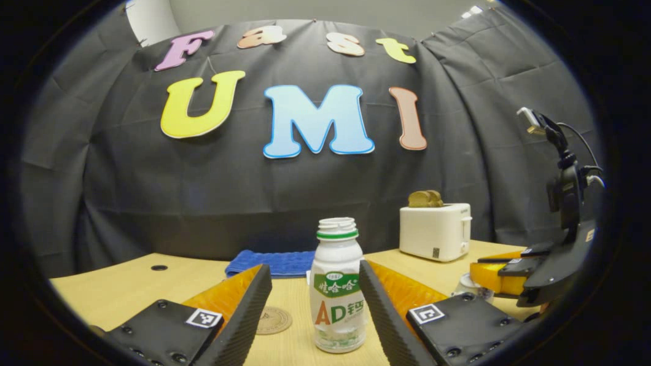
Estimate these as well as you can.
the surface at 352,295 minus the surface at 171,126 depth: -0.324 m
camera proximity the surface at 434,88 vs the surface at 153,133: The surface at 153,133
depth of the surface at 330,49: 0.534 m
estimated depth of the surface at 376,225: 0.542 m
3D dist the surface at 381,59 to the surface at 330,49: 0.189 m
